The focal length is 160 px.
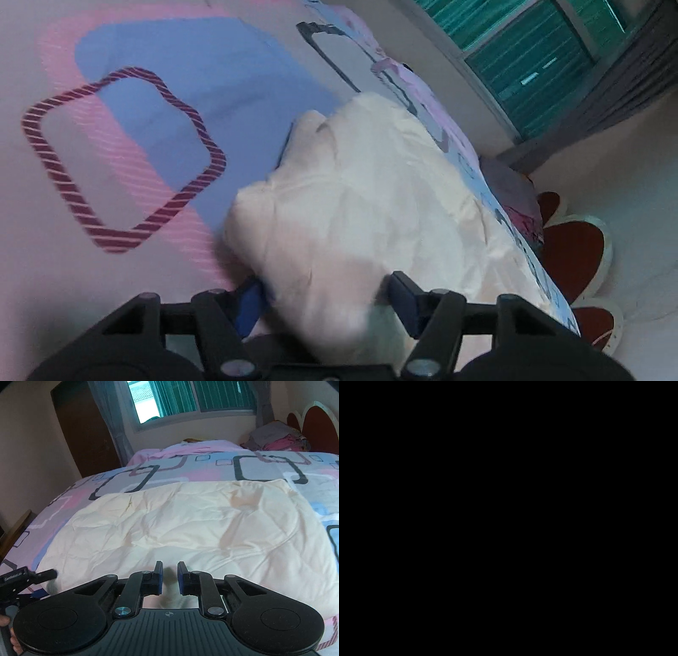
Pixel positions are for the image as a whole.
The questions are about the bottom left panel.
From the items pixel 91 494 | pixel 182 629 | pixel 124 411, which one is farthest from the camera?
pixel 124 411

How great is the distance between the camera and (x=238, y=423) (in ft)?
4.757

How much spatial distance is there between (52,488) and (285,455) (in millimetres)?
2571

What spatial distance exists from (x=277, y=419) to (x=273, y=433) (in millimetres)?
528

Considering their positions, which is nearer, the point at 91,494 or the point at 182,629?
the point at 182,629

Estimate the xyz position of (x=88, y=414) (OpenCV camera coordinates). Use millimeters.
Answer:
(-1099, -1522, 1505)

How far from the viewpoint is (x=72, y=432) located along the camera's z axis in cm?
170.7

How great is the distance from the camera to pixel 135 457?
123.4 cm

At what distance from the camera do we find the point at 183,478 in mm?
516

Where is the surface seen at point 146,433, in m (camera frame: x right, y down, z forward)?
(-0.289, -1.195, 1.742)

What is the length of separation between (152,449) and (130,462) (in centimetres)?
21.6

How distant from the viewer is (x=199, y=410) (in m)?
1.482

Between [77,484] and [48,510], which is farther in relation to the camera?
[77,484]

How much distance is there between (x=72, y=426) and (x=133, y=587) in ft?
8.508

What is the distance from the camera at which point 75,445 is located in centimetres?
185.0

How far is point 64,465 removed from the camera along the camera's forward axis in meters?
1.932

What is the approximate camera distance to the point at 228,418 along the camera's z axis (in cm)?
144.7
